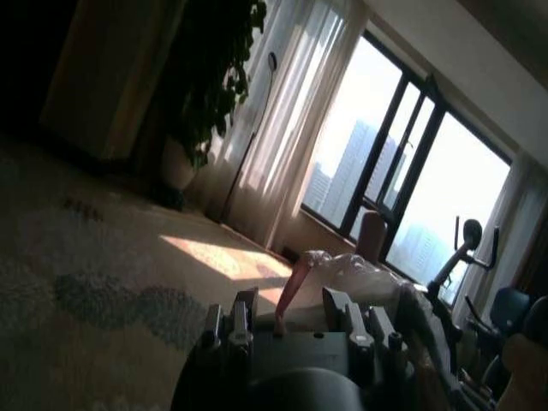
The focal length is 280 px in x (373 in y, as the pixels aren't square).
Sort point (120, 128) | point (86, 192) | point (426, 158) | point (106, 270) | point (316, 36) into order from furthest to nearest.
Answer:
point (426, 158)
point (316, 36)
point (120, 128)
point (86, 192)
point (106, 270)

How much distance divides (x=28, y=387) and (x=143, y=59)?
188.9 centimetres

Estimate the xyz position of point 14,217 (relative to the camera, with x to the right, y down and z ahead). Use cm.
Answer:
(-105.8, 2.3, 111.6)

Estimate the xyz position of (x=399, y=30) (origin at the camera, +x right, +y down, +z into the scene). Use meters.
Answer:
(1.356, -1.498, 3.065)

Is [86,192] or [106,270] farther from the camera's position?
[86,192]

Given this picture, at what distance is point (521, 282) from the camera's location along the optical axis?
371.0 centimetres

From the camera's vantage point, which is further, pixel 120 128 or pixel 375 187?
pixel 375 187

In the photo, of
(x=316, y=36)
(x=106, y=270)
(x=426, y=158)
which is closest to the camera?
(x=106, y=270)

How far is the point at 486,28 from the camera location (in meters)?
2.332

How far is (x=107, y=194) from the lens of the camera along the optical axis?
1.835 m

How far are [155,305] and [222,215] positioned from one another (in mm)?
1865

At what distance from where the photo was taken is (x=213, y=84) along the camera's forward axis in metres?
2.189

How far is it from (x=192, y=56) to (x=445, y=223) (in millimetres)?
3572

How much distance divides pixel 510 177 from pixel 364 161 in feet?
7.030

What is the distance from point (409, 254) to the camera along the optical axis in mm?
3790

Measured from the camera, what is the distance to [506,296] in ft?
9.451

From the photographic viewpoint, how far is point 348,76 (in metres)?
3.404

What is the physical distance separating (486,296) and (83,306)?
4.673 m

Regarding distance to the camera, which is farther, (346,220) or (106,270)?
(346,220)

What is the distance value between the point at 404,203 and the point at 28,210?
369.5 centimetres

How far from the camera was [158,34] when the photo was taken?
2180 mm

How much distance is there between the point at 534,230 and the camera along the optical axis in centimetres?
376.4

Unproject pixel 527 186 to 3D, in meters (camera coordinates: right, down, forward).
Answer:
(3.446, -0.249, 3.806)
